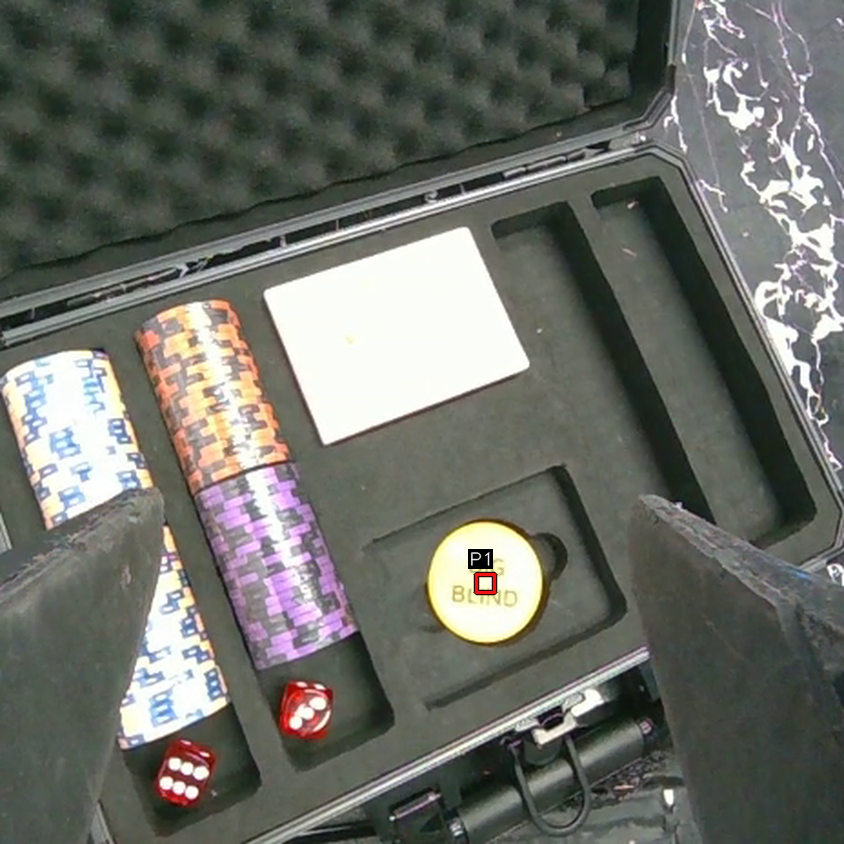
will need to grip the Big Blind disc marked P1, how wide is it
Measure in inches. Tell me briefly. 2.0 inches wide.
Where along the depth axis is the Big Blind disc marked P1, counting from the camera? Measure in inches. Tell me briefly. It's 12.7 inches away.
